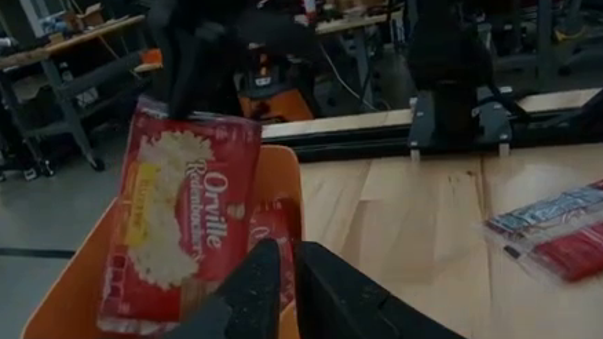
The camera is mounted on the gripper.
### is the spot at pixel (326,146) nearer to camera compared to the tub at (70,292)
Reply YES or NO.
NO

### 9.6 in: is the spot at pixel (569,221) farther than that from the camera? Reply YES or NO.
YES

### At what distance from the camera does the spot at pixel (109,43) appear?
about 362.0 cm

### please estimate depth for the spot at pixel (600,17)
about 315.3 cm

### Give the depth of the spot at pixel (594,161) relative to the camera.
about 53.9 cm

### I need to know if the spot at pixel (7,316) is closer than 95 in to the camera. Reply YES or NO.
YES

